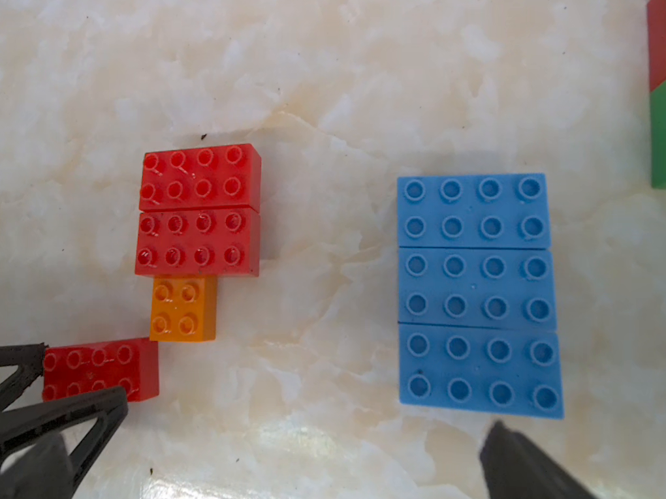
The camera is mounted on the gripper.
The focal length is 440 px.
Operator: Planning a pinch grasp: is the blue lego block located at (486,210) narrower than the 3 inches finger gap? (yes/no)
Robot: Yes.
